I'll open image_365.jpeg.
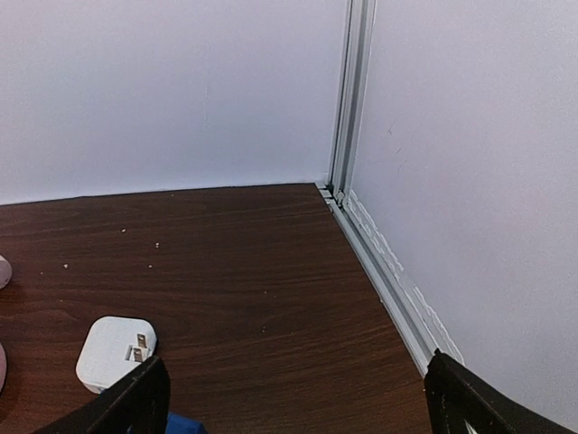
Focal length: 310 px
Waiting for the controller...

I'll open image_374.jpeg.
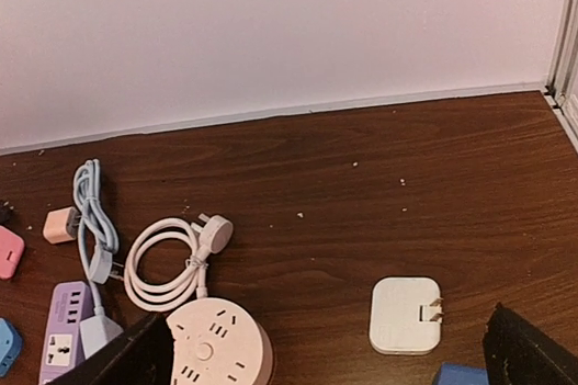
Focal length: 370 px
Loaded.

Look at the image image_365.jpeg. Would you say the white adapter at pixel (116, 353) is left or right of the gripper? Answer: The white adapter at pixel (116, 353)? left.
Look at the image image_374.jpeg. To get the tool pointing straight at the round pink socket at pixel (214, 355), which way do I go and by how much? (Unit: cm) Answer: Approximately 8.9 centimetres left and 17.2 centimetres down.
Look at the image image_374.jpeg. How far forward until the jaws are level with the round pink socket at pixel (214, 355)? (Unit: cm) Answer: About 10.1 centimetres, forward only.
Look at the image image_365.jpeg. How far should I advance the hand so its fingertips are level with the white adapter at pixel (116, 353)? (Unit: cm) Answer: That'd be 6.5 centimetres.
